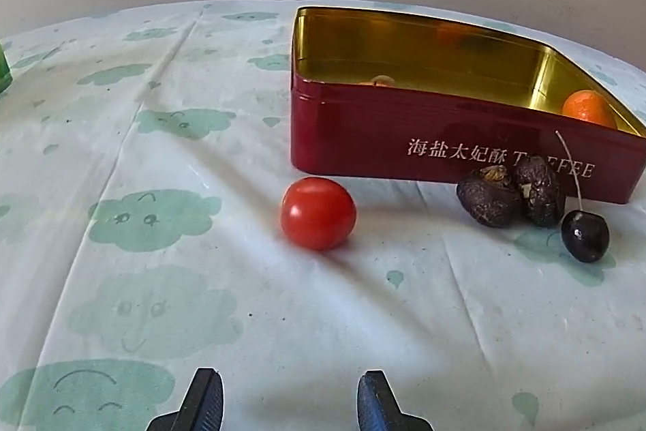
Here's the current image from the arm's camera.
If something were placed exactly halfway between the dark wrinkled fruit located at (541,189) and the red cherry tomato located at (317,208), would it appear to the right of the dark wrinkled fruit located at (541,189)?
=> No.
In a mirror-image copy of this photo, is the red cherry tomato located at (317,208) to the right or left of the dark wrinkled fruit located at (541,189)?
=> Right.
